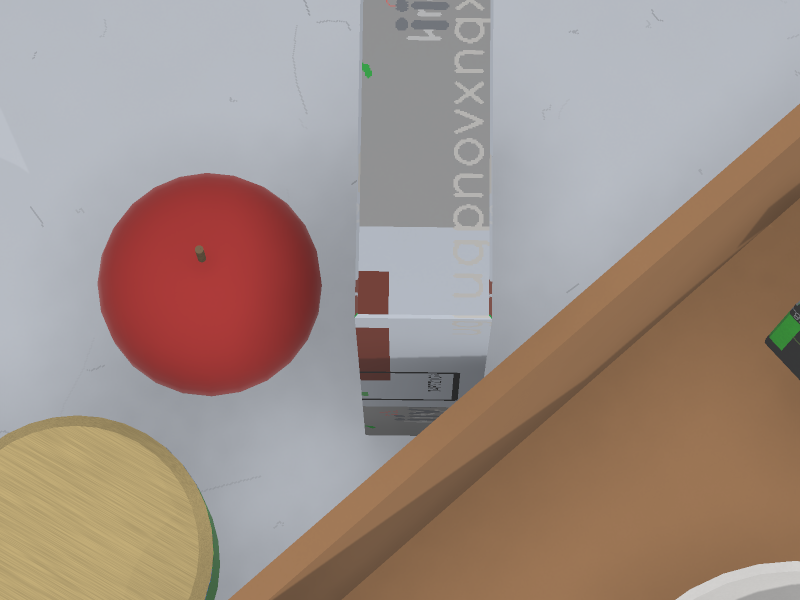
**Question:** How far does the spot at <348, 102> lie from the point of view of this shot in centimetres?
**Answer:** approximately 81.2 cm

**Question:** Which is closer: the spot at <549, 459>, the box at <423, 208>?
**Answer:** the box at <423, 208>

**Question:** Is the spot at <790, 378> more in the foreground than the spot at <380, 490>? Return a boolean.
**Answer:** false

